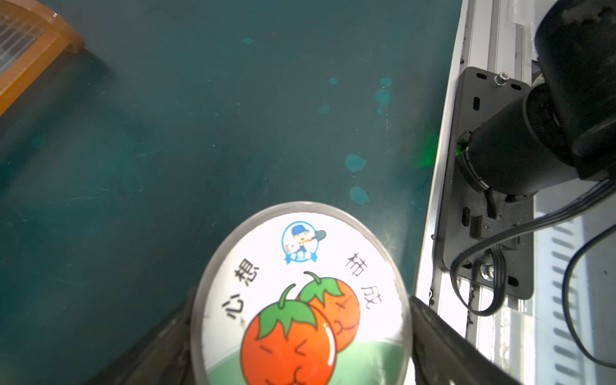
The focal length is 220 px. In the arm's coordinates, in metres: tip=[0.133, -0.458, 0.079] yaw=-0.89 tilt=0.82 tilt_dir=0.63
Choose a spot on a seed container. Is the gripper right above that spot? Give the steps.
Seed container: pixel (300, 300)
Spot straight below the gripper: (304, 308)
Error right in the image ~ -0.003 m
Error up in the image ~ 0.005 m
Image right, in the arm's axes = (cos(yaw), sin(yaw)) = (cos(-0.89), sin(-0.89)) = (0.629, -0.777)
Image up, in the arm's axes = (-sin(yaw), cos(yaw)) = (0.777, 0.629)
Move = error right * image right + error up * image up = -0.003 * (0.629, -0.777) + 0.005 * (0.777, 0.629) = (0.002, 0.005) m
Target = tip + move = (0.133, -0.458) + (0.002, 0.005) = (0.135, -0.453) m
Length of the move = sqrt(0.002**2 + 0.005**2) = 0.005 m
Lined up (within 0.02 m)? 0.005 < 0.02, so yes
